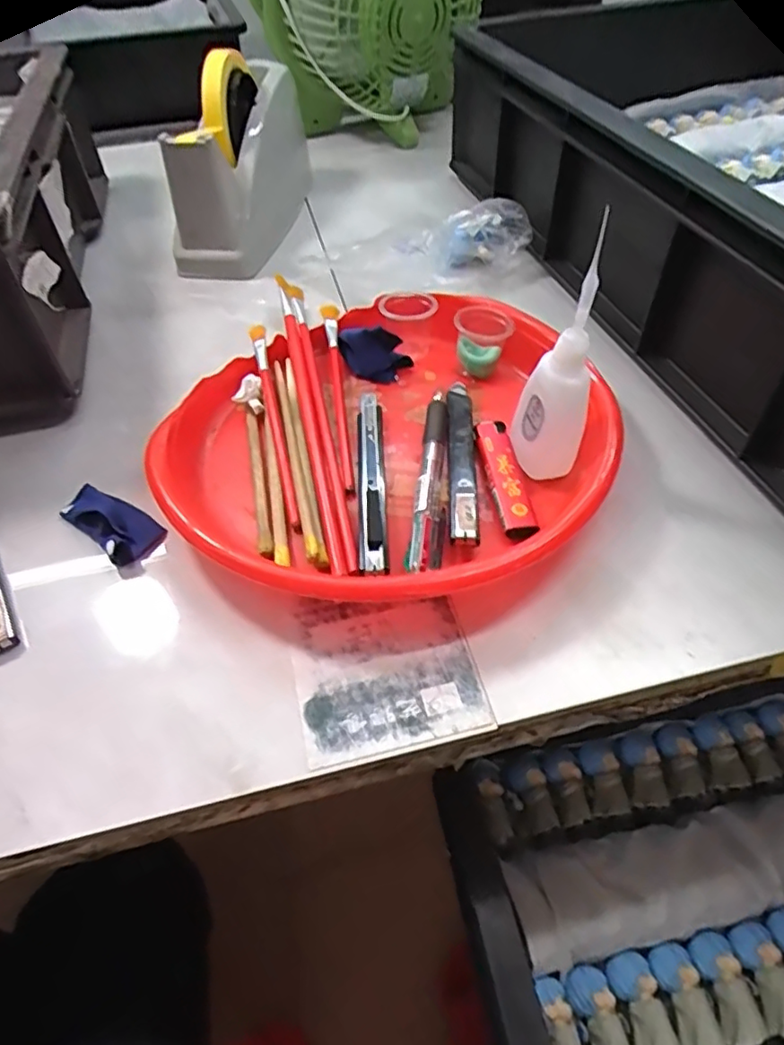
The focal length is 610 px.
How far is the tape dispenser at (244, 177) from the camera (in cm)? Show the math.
Edge pixels: (222, 48), (250, 279)
Real span parallel to the image plane ≈ 20.7 cm
Span in the image = √((250 - 222)² + (279 - 48)²) = 233 px
Depth = focal length × real span / span in the image = 610 × 20.7 / 233 = 54.2 cm
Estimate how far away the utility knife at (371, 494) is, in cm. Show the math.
Edge pixels: (370, 393), (373, 574)
Real span parallel to the image plane ≈ 10.1 cm
Span in the image = √((373 - 370)² + (574 - 393)²) = 181 px
Depth = focal length × real span / span in the image = 610 × 10.1 / 181 = 34.0 cm
